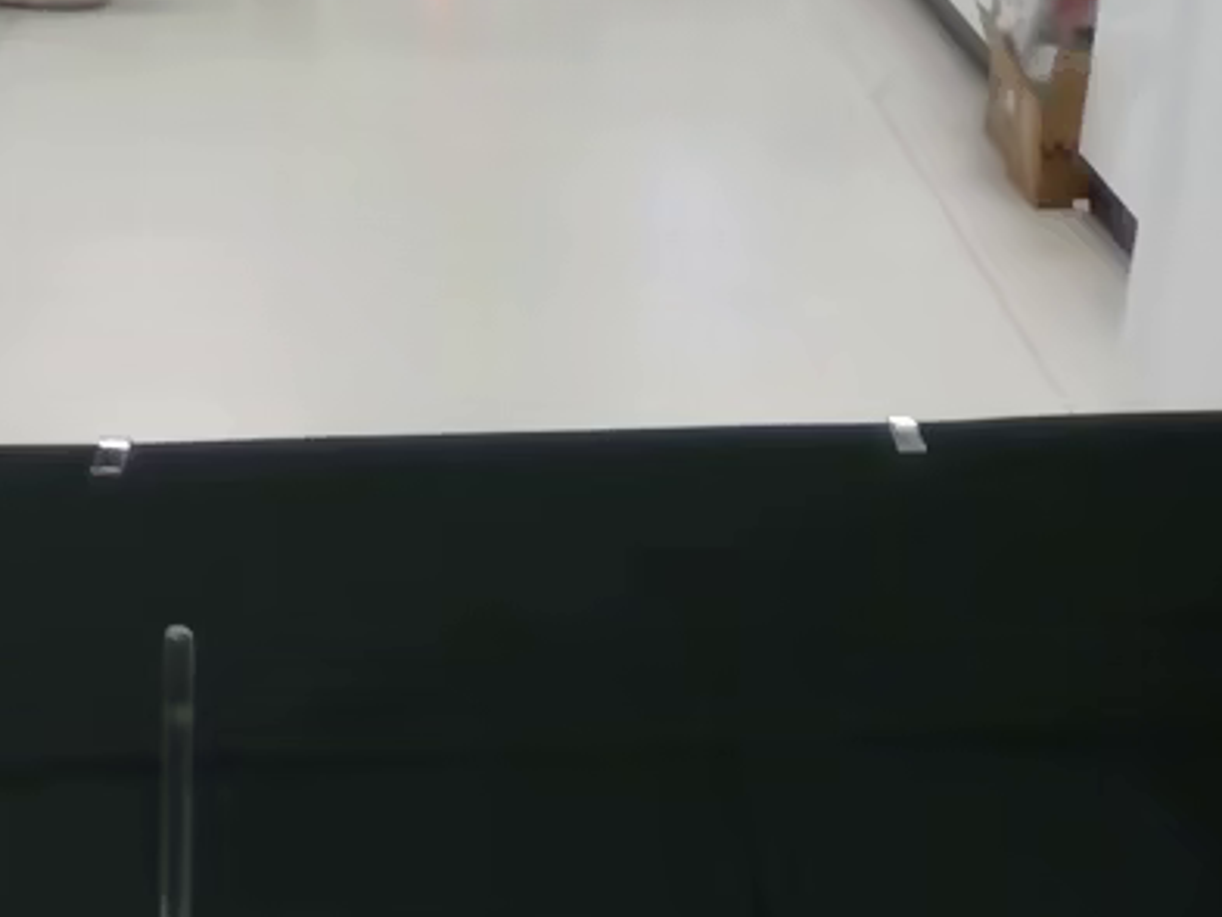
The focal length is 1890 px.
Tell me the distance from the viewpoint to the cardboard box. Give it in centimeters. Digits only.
382
